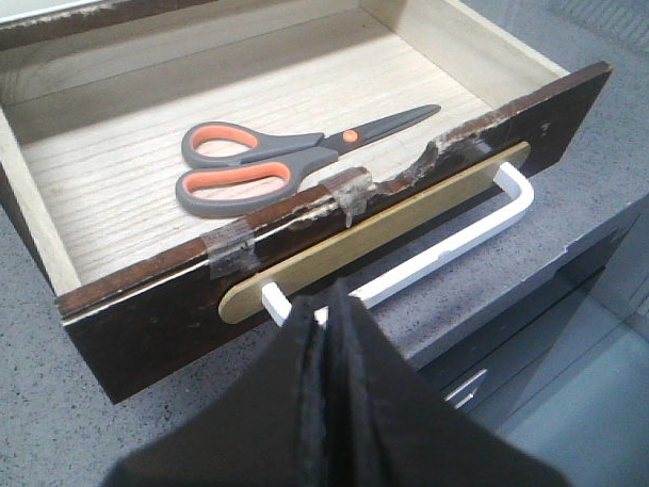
viewer distance to the spot at (104, 244): 29.0 centimetres
farther of the open drawer near (148, 330) and the white handle near (458, 243): the white handle
which nearer the spot at (149, 307) vs the scissors near (276, 159): the spot at (149, 307)
camera-nearest of the spot at (424, 156) and the spot at (293, 421): the spot at (293, 421)
shallower of the spot at (328, 166) and the spot at (224, 272): the spot at (224, 272)
the spot at (528, 256) observed depth: 43.7 centimetres
